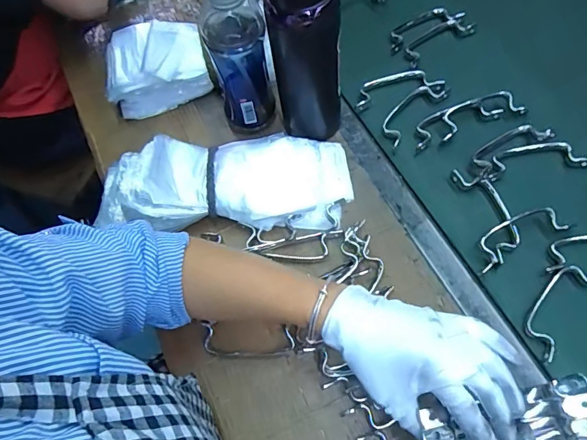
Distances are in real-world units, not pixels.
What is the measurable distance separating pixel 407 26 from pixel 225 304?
521 millimetres

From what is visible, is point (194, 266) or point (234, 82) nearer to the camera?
point (194, 266)

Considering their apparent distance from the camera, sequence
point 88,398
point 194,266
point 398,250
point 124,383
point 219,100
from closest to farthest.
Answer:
point 88,398 → point 124,383 → point 194,266 → point 398,250 → point 219,100

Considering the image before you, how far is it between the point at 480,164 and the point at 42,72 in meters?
0.664

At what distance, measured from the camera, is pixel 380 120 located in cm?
61.0

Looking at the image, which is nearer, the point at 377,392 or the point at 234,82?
the point at 377,392

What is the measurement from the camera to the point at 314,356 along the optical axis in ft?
1.553

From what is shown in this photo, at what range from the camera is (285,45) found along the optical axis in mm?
519

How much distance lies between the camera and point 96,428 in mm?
235

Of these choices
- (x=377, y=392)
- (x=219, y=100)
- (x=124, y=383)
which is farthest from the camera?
(x=219, y=100)

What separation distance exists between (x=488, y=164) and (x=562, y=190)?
0.401 m

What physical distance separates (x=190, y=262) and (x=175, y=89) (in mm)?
324

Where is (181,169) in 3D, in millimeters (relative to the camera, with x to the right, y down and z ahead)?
(-142, -63, 565)

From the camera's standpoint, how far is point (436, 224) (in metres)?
0.545

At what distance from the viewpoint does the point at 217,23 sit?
493mm

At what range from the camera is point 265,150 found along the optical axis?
0.559m

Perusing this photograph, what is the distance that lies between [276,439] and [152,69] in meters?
0.481

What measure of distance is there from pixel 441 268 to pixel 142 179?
0.365m

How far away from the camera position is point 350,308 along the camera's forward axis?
371 millimetres

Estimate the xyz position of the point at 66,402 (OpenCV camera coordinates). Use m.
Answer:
(-0.119, 0.096, 0.232)

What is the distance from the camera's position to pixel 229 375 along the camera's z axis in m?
0.480

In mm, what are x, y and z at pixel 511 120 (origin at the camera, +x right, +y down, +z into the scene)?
(287, -130, 597)
